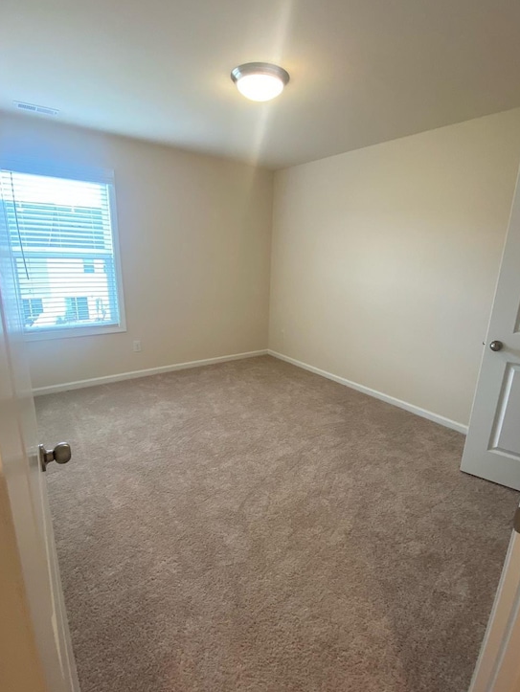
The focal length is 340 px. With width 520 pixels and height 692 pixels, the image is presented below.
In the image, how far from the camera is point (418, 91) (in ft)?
7.05

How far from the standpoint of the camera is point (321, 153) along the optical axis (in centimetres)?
353

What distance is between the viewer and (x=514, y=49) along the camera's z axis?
1.69 meters

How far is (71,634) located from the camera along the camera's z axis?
1305 mm

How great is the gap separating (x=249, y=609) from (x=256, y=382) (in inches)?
99.8

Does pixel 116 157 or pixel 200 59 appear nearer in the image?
pixel 200 59

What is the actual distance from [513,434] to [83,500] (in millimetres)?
2625

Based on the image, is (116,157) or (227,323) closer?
(116,157)

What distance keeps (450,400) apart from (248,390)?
1.88m

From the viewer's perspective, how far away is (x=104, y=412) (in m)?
3.06

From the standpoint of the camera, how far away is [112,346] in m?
3.71

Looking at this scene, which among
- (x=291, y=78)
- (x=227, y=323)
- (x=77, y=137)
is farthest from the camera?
(x=227, y=323)

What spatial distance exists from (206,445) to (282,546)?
3.44 feet

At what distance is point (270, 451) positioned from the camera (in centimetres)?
252

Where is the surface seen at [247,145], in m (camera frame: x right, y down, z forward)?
(-0.12, -1.98, 3.39)

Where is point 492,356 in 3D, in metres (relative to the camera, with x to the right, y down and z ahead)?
(1.46, 0.07, 2.13)

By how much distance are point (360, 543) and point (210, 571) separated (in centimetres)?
76

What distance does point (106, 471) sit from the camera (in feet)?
7.46

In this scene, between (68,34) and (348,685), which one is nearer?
(348,685)

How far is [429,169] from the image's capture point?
2.82 metres

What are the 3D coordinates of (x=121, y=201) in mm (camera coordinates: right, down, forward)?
(-1367, -1426, 3430)

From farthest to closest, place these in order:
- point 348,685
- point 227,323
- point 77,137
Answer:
1. point 227,323
2. point 77,137
3. point 348,685

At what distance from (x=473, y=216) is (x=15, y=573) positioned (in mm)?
3183
